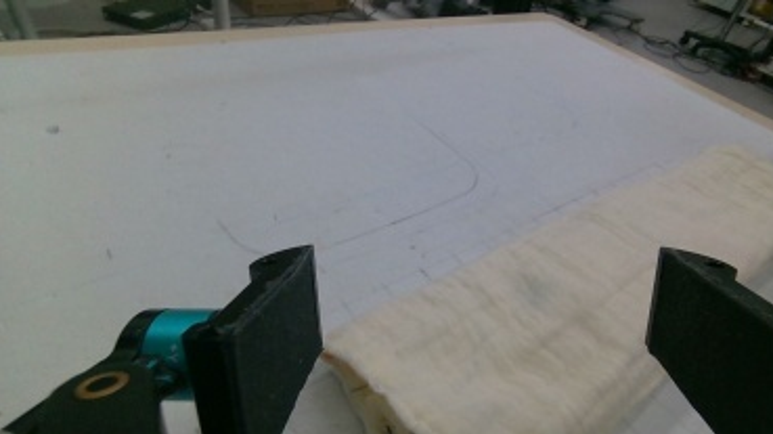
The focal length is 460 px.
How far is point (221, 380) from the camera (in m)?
0.065
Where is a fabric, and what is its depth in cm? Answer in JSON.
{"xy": [497, 370], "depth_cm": 14.6}
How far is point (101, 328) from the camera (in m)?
0.157
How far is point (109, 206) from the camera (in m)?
0.199
